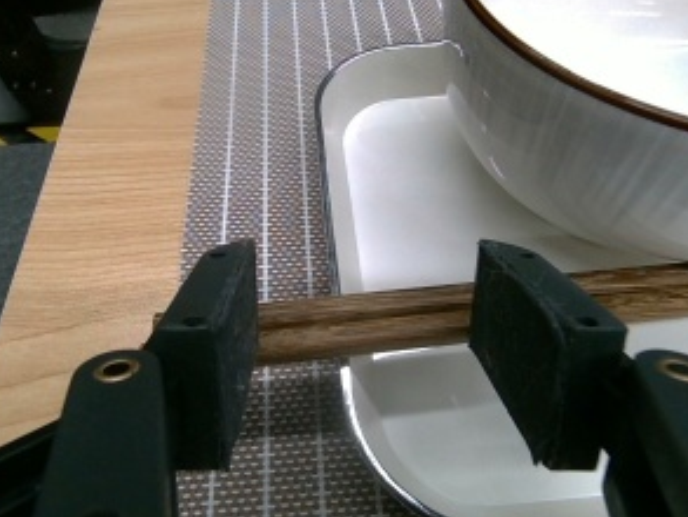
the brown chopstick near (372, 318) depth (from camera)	0.115 metres
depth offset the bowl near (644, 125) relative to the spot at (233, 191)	-0.081 metres
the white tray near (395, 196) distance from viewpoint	0.161 metres
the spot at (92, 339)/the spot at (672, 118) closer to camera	The spot at (672, 118)
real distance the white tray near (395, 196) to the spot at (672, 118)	0.087 metres
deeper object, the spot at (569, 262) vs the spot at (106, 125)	The spot at (106, 125)
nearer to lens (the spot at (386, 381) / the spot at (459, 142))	The spot at (386, 381)
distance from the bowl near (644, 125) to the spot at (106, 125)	0.171 metres
